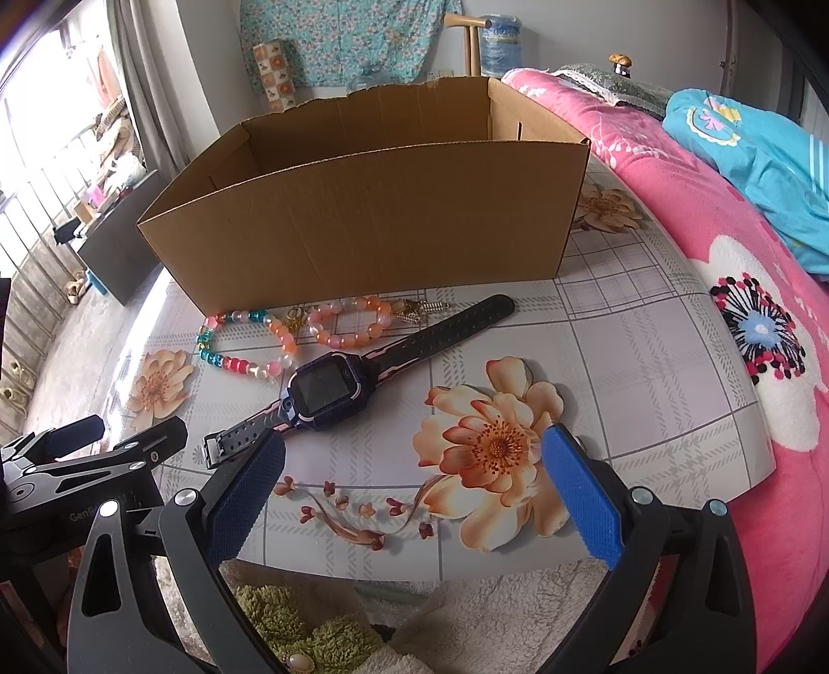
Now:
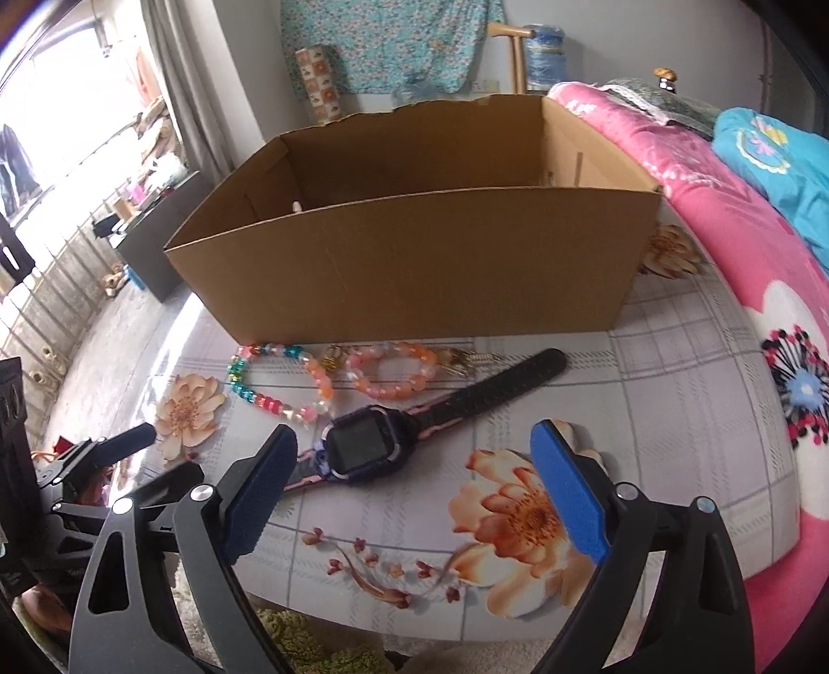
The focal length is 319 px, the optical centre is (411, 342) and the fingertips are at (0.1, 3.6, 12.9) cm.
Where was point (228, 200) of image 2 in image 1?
[193, 181]
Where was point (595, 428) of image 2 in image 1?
[546, 363]
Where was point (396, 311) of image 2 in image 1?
[352, 266]
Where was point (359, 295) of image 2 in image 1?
[318, 252]
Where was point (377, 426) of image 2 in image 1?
[338, 370]
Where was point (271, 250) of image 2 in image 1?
[238, 214]
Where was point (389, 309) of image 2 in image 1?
[345, 264]
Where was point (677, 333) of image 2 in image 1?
[621, 278]
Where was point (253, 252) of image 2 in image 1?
[221, 218]
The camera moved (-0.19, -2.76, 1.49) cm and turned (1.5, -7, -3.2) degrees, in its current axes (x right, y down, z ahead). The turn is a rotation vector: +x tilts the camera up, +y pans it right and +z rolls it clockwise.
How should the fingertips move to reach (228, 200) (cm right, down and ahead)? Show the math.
In image 1: (193, 181)
Lens distortion: too large to triangulate
Estimated depth ≈ 22.3 cm
Right of the camera ≈ -15.8 cm
Down from the camera ≈ -12.3 cm
From the fingertips = (right, down, depth) − fingertips = (-15.8, -12.3, 22.3) − (0.1, 3.6, 12.9) = (-15.9, -15.9, 9.4) cm
Between the fingers? no
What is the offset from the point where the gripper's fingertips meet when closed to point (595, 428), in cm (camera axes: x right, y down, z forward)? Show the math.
In image 1: (546, 363)
Lens distortion: too large to triangulate
Estimated depth ≈ 15.9 cm
Right of the camera ≈ 10.7 cm
Down from the camera ≈ 5.0 cm
From the fingertips = (right, down, depth) − fingertips = (10.7, 5.0, 15.9) − (0.1, 3.6, 12.9) = (10.6, 1.4, 3.0) cm
Between the fingers? no
